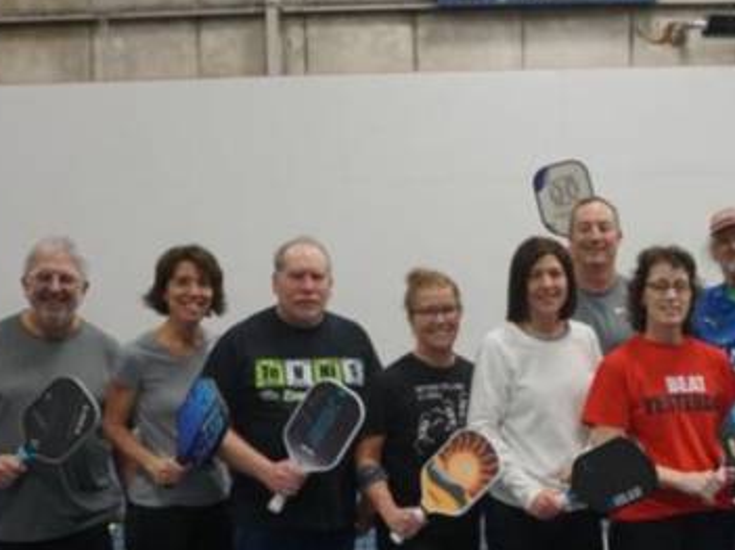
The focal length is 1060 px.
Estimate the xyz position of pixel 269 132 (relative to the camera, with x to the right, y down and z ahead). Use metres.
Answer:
(-1.26, -1.86, 14.46)

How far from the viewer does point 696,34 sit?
46.8 feet

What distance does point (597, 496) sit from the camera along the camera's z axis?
3.60 m

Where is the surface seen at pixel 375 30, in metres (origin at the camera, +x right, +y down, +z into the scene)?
(0.15, -3.34, 14.89)

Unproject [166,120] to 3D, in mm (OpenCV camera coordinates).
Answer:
(-2601, -2022, 14672)

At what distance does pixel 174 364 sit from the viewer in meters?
4.36

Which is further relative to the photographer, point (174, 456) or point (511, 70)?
point (511, 70)

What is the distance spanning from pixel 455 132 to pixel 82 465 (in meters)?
10.5

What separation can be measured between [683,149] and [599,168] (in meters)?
1.14

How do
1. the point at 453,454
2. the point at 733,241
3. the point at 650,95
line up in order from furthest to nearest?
the point at 650,95, the point at 733,241, the point at 453,454

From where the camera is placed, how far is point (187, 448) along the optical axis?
3953mm

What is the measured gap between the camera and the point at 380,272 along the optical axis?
14409 mm

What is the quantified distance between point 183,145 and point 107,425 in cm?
1068

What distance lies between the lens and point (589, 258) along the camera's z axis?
179 inches

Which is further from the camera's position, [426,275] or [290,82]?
[290,82]

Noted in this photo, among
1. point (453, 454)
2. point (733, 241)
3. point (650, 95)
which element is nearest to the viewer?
point (453, 454)

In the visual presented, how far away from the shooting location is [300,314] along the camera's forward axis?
412cm

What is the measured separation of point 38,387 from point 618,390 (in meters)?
2.23

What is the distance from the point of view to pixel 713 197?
13.8 meters

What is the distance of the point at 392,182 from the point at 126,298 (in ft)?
12.8

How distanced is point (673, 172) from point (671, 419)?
1065 cm

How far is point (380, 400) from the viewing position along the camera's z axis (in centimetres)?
403

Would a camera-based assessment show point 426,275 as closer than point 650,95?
Yes
